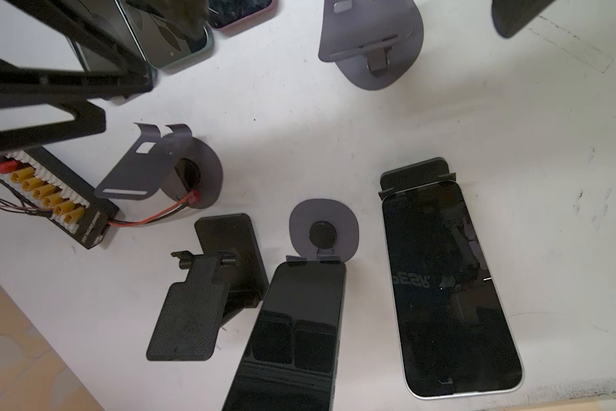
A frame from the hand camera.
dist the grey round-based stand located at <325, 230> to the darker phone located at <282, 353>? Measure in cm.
13.9 centimeters
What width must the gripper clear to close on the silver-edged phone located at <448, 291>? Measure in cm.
7.0 centimeters
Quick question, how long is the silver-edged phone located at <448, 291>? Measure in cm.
18.3 centimeters
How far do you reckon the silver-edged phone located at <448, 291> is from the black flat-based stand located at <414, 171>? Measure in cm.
12.1 centimeters
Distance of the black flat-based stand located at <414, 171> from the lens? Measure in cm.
29.4 centimeters
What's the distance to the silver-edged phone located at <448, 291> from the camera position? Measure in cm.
20.7 centimeters
